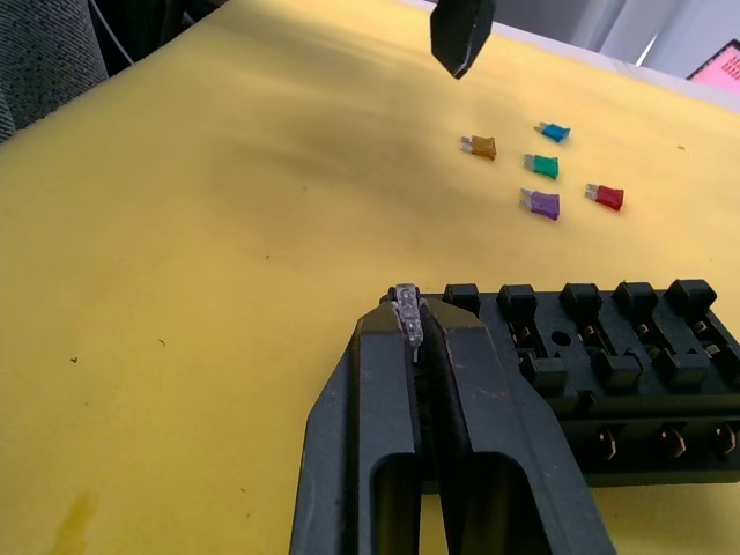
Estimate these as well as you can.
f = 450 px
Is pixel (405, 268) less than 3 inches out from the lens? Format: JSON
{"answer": false}

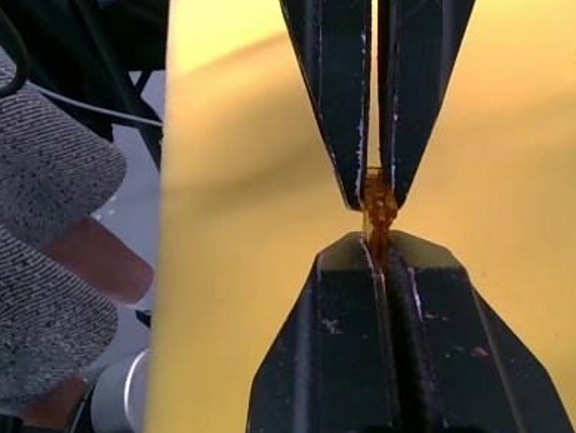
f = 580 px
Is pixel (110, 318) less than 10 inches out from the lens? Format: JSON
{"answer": false}

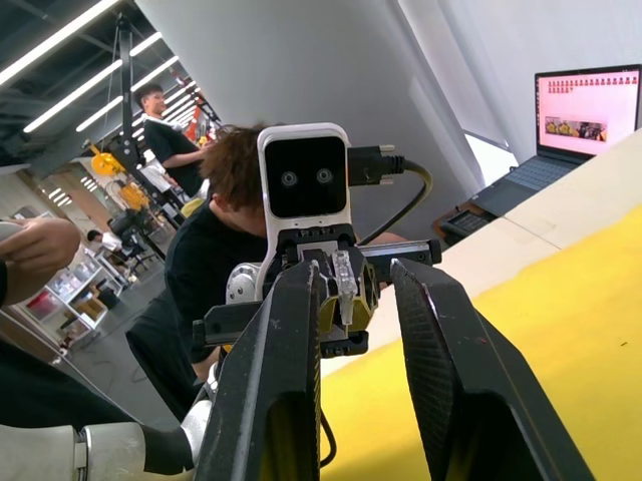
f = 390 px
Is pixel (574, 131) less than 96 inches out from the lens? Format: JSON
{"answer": true}

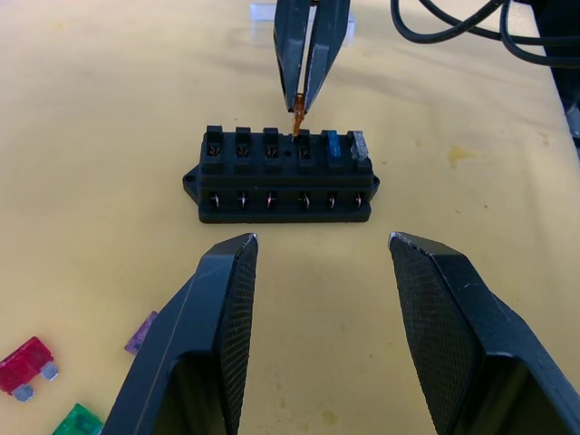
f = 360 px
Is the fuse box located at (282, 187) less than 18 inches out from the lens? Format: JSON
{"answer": true}

